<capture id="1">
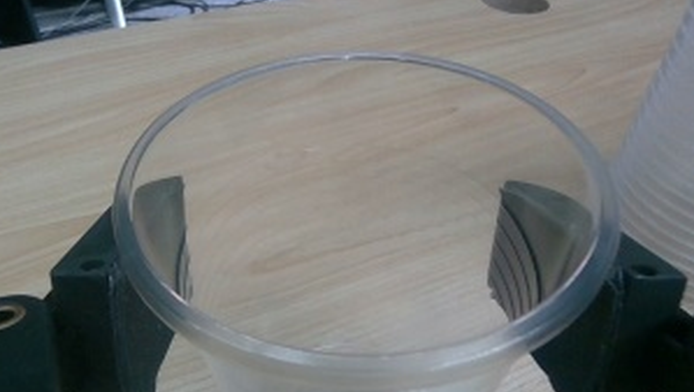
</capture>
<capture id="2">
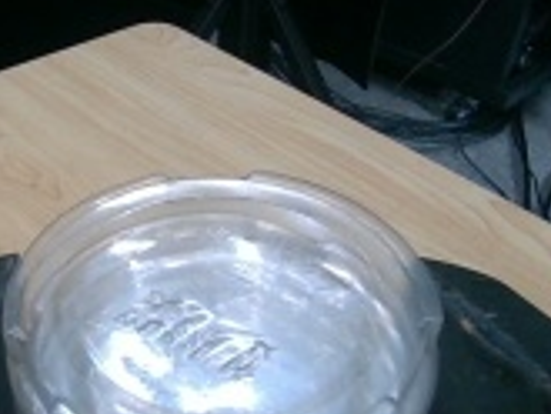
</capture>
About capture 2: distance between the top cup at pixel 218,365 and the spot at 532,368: 3 centimeters.
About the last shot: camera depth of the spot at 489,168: 158 centimeters.
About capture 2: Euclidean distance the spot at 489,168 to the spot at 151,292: 156 centimeters.
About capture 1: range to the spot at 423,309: 17 centimeters.
